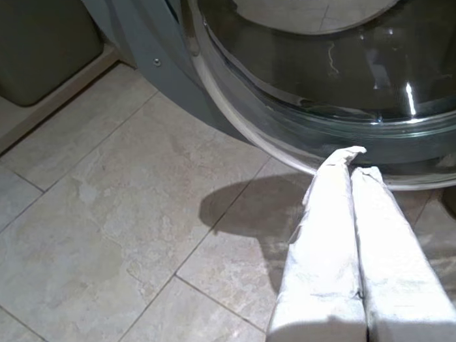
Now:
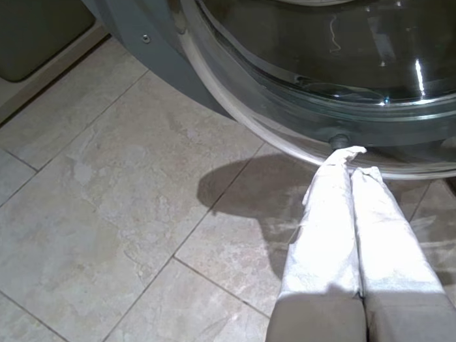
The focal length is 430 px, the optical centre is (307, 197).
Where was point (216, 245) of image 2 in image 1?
[217, 264]
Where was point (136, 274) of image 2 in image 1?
[138, 292]
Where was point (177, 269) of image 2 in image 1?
[179, 287]
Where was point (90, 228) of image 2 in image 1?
[94, 246]
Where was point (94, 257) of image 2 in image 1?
[97, 275]
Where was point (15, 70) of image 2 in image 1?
[26, 95]
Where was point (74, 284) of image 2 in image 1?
[76, 301]
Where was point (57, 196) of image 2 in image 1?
[62, 215]
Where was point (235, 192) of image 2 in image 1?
[236, 212]
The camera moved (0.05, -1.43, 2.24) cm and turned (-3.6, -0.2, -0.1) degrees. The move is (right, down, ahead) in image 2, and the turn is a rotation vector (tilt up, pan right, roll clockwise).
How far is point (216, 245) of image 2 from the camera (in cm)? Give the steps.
Same point in image 1: (217, 264)
Lens distortion: small
With the camera's turn undone = (217, 264) rotated by (3.6, 0.2, 0.1) degrees = (219, 236)
Parallax in y = 236 - 245 = -9 px, too small to triangulate
Depth: about 77.3 cm
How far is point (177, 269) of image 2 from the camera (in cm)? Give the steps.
Same point in image 1: (179, 287)
Lens distortion: small
With the camera's turn undone = (179, 287) rotated by (3.6, 0.2, 0.1) degrees = (182, 259)
Parallax in y = 259 - 269 = -10 px
Pixels from centre = 259 - 197 = 62 px
Depth = (focal length * move down - pixels from centre * move ahead) / parallax = (430 * (-1.43) - 62 * 2.24) / (-10) = (-614.9 - 138.88) / (-10) = -753.78 / (-10) = 75.4 cm
